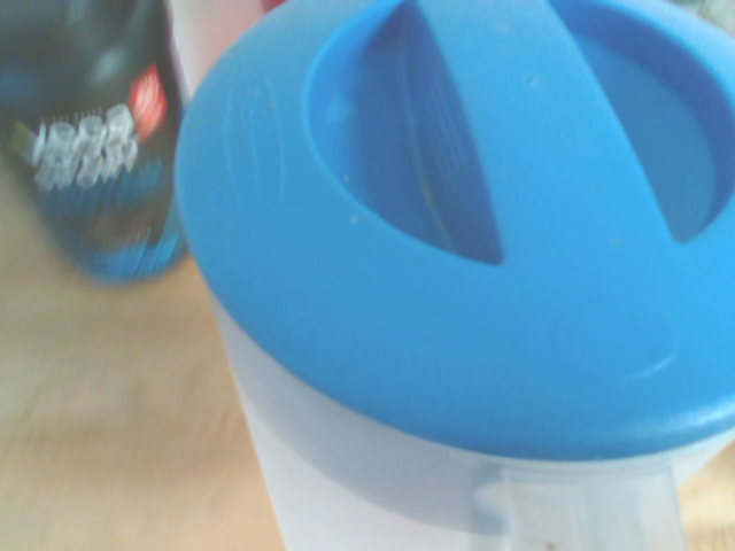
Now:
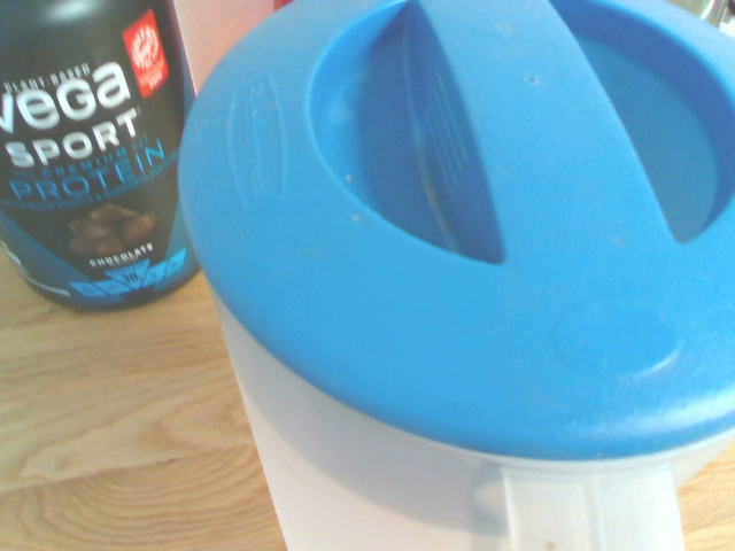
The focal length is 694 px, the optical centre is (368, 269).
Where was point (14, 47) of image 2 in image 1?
[47, 95]
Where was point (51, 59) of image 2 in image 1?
[74, 103]
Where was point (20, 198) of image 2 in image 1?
[50, 187]
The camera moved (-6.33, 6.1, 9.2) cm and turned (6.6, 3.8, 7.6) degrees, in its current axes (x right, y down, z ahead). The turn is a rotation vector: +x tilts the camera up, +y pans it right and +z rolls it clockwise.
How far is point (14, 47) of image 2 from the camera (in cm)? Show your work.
In image 1: (47, 95)
Lens distortion: small
Corrected for the turn = (47, 95) rotated by (-6.6, -3.8, -7.6) degrees = (-19, 221)
Disparity in y = 221 − 47 = 174 px
Pixels from centre = 221 − 269 = -48 px
Depth = (focal length × move down − pixels from centre × move ahead) / disparity = (694 × 6.1 − (-48) × 9.2) / 174 = (4233.4 − (-441.6)) / 174 = 4675 / 174 = 26.9 cm
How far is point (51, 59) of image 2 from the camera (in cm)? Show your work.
In image 1: (74, 103)
Lens distortion: small
Corrected for the turn = (74, 103) rotated by (-6.6, -3.8, -7.6) degrees = (9, 225)
Disparity in y = 225 − 59 = 166 px
Pixels from centre = 225 − 269 = -44 px
Depth = (focal length × move down − pixels from centre × move ahead) / disparity = (694 × 6.1 − (-44) × 9.2) / 166 = (4233.4 − (-404.8)) / 166 = 4638.2 / 166 = 27.9 cm
